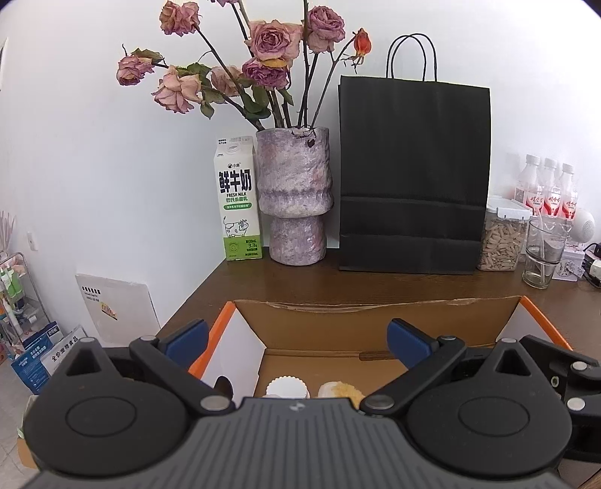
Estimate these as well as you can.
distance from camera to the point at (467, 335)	10.5 in
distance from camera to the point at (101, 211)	27.5 in
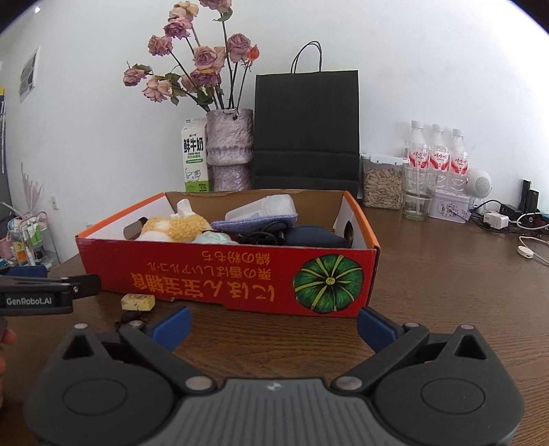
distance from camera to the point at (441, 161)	20.5 in
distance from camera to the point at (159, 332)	3.7 in
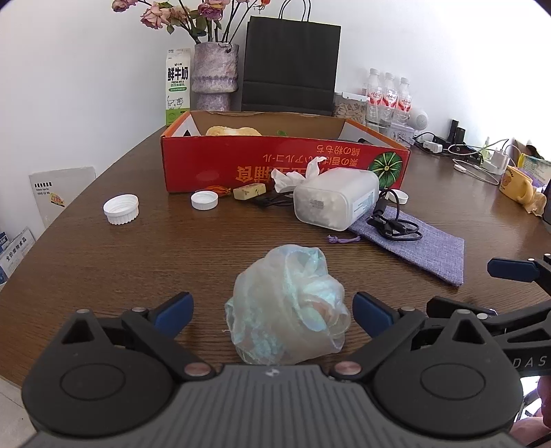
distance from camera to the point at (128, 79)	25.2 in
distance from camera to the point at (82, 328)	2.8 in
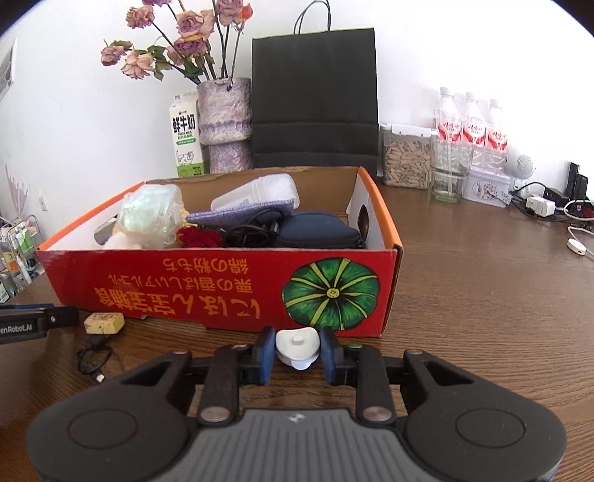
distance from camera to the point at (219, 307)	7.2 in
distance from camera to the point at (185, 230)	9.5 in
